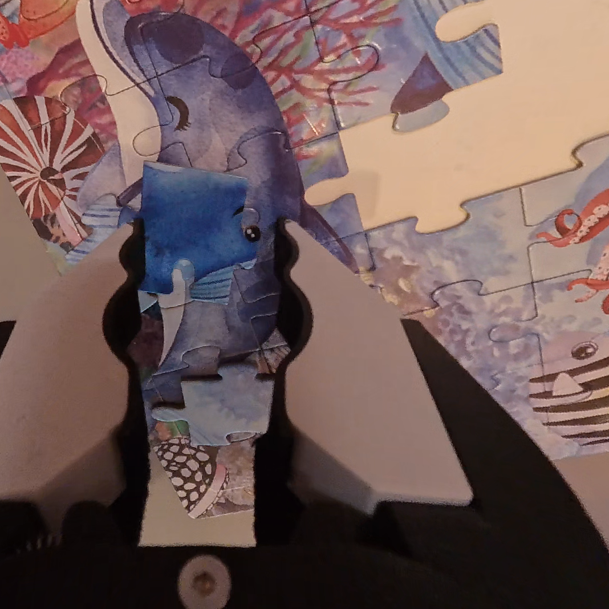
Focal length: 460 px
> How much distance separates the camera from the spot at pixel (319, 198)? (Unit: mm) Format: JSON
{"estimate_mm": 154}
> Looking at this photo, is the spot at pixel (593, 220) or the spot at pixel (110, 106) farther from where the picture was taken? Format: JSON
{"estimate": "spot at pixel (593, 220)"}
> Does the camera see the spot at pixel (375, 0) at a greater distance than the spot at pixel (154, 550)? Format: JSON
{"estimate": true}
